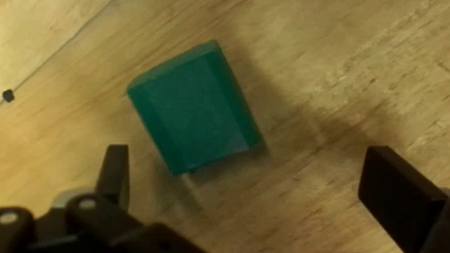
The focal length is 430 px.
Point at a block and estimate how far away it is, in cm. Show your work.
Location: (197, 106)
Edge pixels: (149, 134), (241, 89)
Apparent size = sqrt((241 - 149)^2 + (134 - 89)^2) = 102 px
True size ≈ 3.6 cm
Distance = focal length * true size / apparent size = 430 * 3.6 / 102 = 15.2 cm
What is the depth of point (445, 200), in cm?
11.9
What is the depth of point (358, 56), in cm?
16.9
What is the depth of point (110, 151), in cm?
14.7
